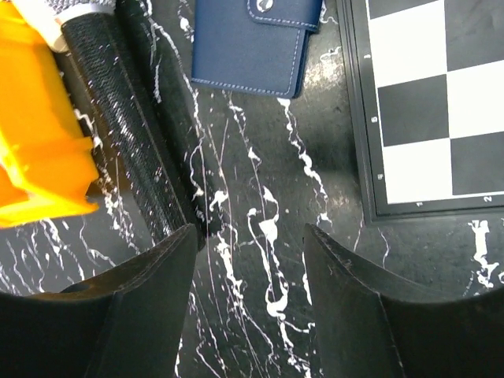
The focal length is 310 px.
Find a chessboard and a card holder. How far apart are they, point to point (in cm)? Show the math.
Chessboard: at (365, 118), depth ≈ 18.4 cm
Card holder: at (252, 43), depth ≈ 19.3 cm
Gap across the image ≈ 8.3 cm
Depth gap = 19.3 − 18.4 = 0.9 cm
Total distance = √(gap across the image² + depth gap²) = √(8.3² + 0.9²) = 8.3 cm
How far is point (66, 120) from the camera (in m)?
0.258
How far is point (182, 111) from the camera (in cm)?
24.1
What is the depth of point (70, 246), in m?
0.330
